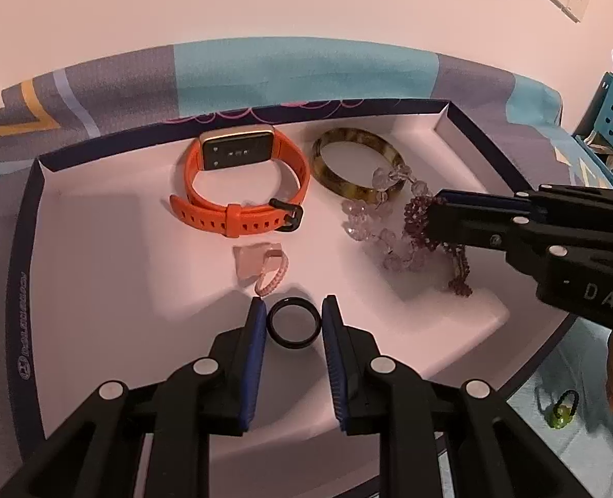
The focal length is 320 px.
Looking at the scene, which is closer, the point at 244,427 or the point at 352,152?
the point at 244,427

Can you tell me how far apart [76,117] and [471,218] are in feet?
0.860

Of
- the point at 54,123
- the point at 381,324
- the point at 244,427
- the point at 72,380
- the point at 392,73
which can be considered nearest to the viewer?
the point at 244,427

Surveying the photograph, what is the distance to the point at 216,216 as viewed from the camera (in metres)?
0.138

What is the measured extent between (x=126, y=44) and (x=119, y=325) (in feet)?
0.632

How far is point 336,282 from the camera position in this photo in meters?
0.148

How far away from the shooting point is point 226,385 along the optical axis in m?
0.075

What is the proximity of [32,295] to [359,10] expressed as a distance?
0.301 metres

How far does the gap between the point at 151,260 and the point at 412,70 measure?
28.0 centimetres

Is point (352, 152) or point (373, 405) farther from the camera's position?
point (352, 152)

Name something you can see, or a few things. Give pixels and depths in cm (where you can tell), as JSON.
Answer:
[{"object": "tortoiseshell bangle", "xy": [325, 172]}, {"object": "black ring", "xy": [270, 324]}, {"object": "clear bead bracelet", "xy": [356, 223]}, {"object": "orange watch", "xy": [249, 218], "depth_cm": 14.0}, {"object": "white tray", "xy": [28, 254], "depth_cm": 10.2}]

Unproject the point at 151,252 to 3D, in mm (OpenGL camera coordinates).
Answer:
(-73, -2, -137)

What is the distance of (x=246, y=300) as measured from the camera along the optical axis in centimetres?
13.5

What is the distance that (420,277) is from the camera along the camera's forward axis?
0.158 meters

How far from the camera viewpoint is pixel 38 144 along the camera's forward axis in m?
0.168

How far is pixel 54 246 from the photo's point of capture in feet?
0.410

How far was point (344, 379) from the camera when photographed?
0.257 feet

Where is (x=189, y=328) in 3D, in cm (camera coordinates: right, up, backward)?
(-4.8, -3.4, -12.2)
